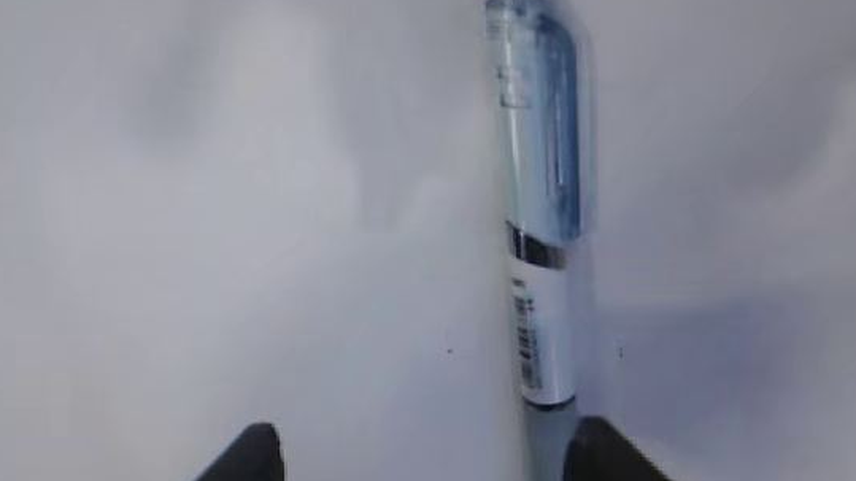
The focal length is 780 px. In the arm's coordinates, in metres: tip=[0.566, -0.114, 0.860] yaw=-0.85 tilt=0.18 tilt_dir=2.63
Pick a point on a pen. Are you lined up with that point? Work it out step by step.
Pen: at (542, 269)
Going straight down, the gripper lands at: (456, 281)
Offset right in the image ~ 0.019 m
Offset up in the image ~ 0.009 m
Image right, in the arm's axes = (cos(yaw), sin(yaw)) = (cos(-0.85), sin(-0.85)) = (0.660, -0.751)
Image up, in the arm's axes = (-sin(yaw), cos(yaw)) = (0.751, 0.660)
Move = offset right * image right + offset up * image up = 0.019 * (0.660, -0.751) + 0.009 * (0.751, 0.660) = (0.019, -0.008) m
Goal = tip + move = (0.566, -0.114) + (0.019, -0.008) = (0.585, -0.122) m
Distance to move = sqrt(0.019**2 + (-0.008)**2) = 0.021 m
Lined up (within 0.02 m)? 0.021 >= 0.02, so no
